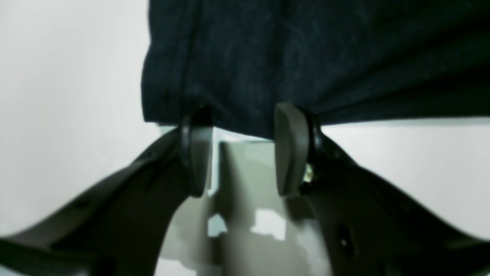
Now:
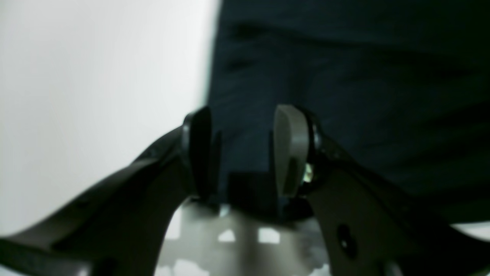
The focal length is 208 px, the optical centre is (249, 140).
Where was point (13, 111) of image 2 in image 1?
out of view
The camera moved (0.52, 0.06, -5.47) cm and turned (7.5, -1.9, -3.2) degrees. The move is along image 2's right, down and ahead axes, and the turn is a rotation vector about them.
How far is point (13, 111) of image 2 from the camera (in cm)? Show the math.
Same point in image 1: out of view, so can't triangulate
Estimated depth ≈ 22.1 cm
